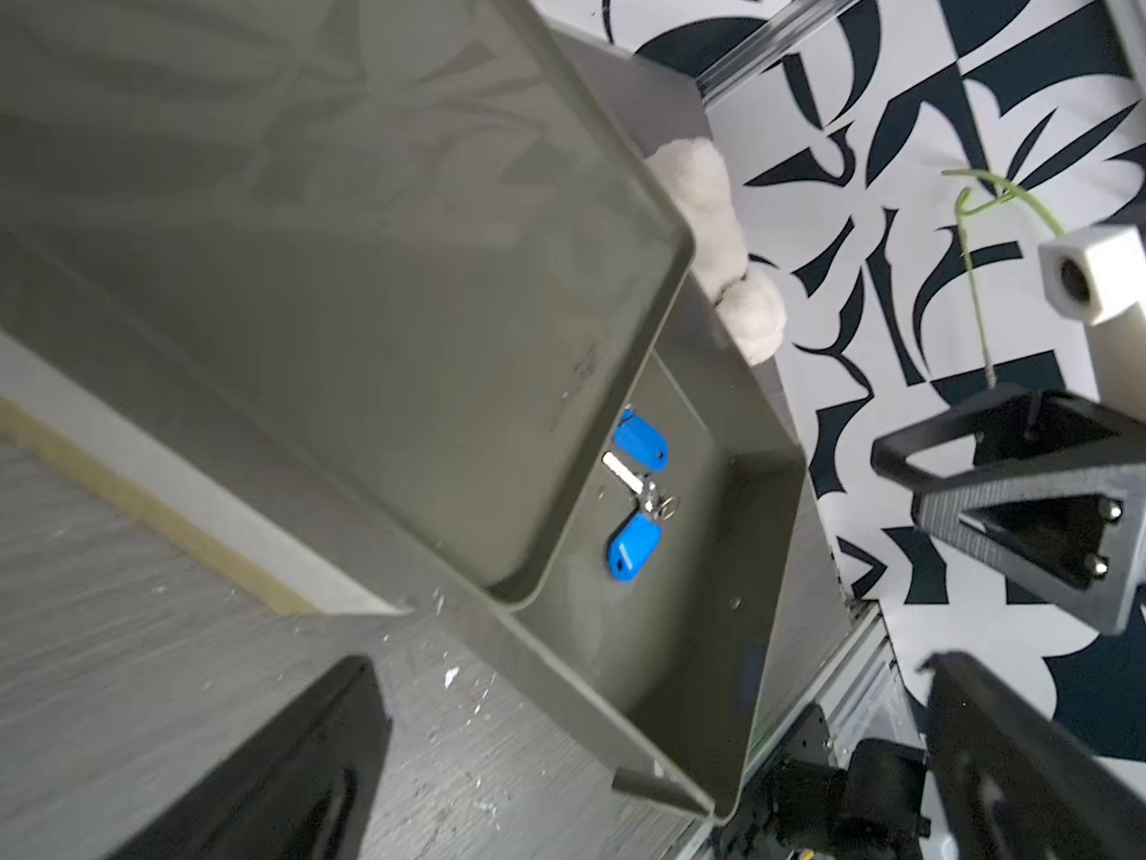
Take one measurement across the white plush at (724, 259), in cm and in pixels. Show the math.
Actual size ≈ 21.9 cm
Opposite edges: (675, 141), (767, 359)
Apparent size = √((767 − 675)² + (359 − 141)²) = 237 px
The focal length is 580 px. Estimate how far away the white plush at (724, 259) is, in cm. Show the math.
Depth = focal length × actual size ÷ apparent size = 580 × 21.9 ÷ 237 = 53.6 cm
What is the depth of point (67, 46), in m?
0.13
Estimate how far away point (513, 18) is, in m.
0.25
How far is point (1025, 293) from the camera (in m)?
0.65
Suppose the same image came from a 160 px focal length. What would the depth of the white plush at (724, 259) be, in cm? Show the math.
Depth = focal length × actual size ÷ apparent size = 160 × 21.9 ÷ 237 = 14.8 cm
